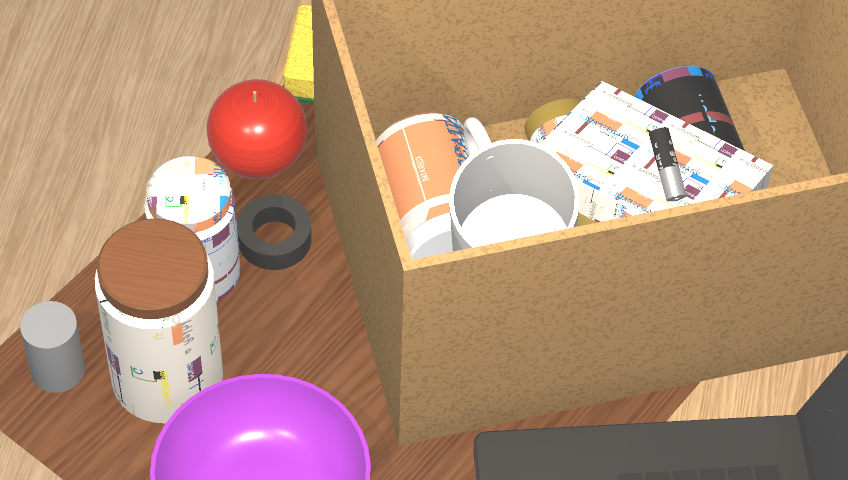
(1) Quick one: depth of the jar seen at x=158, y=316?
Solution: 4.9 feet
(2) how far is it the jar seen at x=158, y=316 to the surface at x=308, y=102
Solution: 1.1 feet
(3) the depth at the cylinder seen at x=52, y=346?
Solution: 5.2 feet
(4) For this image, determine the depth of the surface at x=729, y=338.
Solution: 5.2 feet
(5) What distance is the battery seen at x=667, y=164 from the camera at?
Solution: 5.2 feet
(6) Is the surface at x=308, y=102 more remote from the camera than the surface at x=203, y=91?
Solution: no
